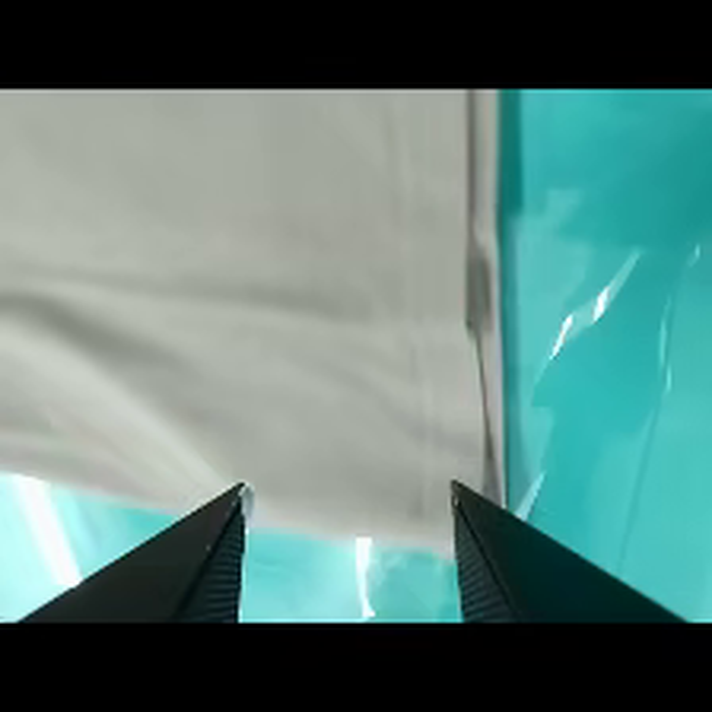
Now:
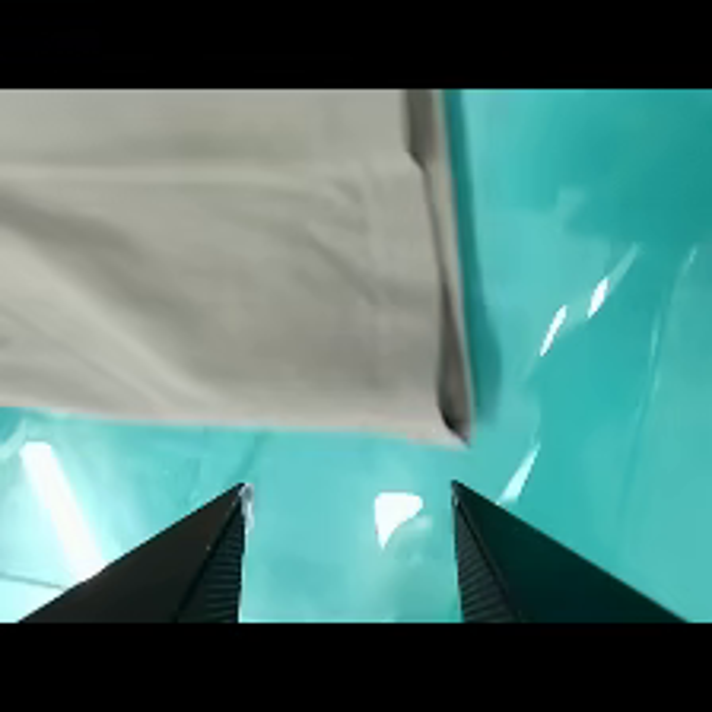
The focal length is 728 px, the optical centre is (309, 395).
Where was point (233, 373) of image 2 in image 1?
[279, 472]
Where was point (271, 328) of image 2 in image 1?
[321, 439]
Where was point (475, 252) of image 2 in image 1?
[522, 395]
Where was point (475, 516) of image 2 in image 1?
on the gripper
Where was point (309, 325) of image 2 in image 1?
[358, 440]
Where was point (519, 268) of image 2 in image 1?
[563, 413]
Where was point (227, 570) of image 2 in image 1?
on the gripper
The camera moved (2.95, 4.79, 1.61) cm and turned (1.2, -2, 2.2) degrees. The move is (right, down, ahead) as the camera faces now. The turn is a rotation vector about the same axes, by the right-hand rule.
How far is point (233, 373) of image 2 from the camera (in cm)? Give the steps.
Match in image 1: (279, 472)
Lens distortion: small
With the camera's turn undone = (279, 472) rotated by (-1.2, 2, -2.2) degrees = (308, 488)
Disparity in y = 488 − 373 = 115 px
Pixels from centre = 488 − 395 = 93 px
Depth = (focal length × move down − pixels from centre × move ahead) ÷ disparity = (728 × 4.79 − 93 × 1.61) ÷ 115 = (3487.12 − 149.73) ÷ 115 = 3337.39 ÷ 115 = 29.0 cm
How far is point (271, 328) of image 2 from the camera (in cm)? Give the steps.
Match in image 1: (321, 439)
Lens distortion: small
With the camera's turn undone = (321, 439) rotated by (-1.2, 2, -2.2) degrees = (348, 453)
Disparity in y = 453 − 328 = 125 px
Pixels from centre = 453 − 395 = 58 px
Depth = (focal length × move down − pixels from centre × move ahead) ÷ disparity = (728 × 4.79 − 58 × 1.61) ÷ 125 = (3487.12 − 93.38) ÷ 125 = 3393.74 ÷ 125 = 27.1 cm
